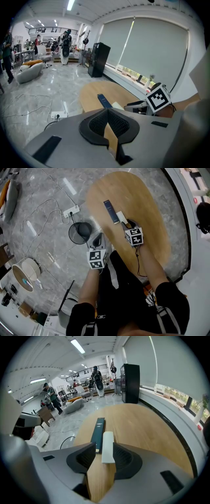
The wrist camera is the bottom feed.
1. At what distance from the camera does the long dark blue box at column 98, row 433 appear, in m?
0.204 m
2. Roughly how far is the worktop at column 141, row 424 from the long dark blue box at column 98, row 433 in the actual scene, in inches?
8.3 in
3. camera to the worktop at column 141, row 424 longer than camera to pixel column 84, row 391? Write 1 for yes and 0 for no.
0
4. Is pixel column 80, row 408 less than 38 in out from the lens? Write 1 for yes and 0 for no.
0
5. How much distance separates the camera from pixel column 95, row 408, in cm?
149.3 cm
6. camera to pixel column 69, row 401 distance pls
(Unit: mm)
1432 mm
